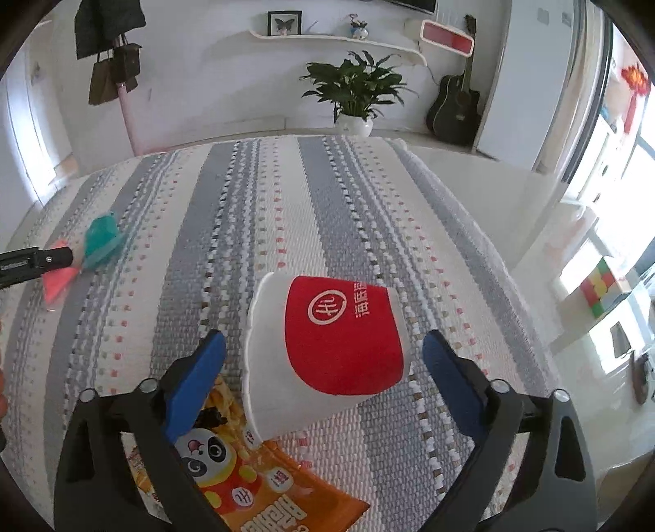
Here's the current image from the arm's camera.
depth of the point at 319,179 relative to the point at 387,476, how much more
A) 16.0 centimeters B) 8.8 centimeters C) 29.0 centimeters
A
What is the distance between the camera and the point at 162,370?
A) 23.1 centimeters B) 6.2 centimeters C) 11.9 centimeters
C
Which object has the greater depth, the point at 206,169 or the point at 487,116?
A) the point at 206,169 B) the point at 487,116
B
Which one is deeper in the image, the point at 161,246 or the point at 254,165?
A) the point at 161,246 B) the point at 254,165
B
Measure how far the point at 487,116 and the point at 254,165 are from each other.
A) 163.4 centimeters B) 762.6 centimeters C) 1647.4 centimeters D) 353.0 centimeters
A
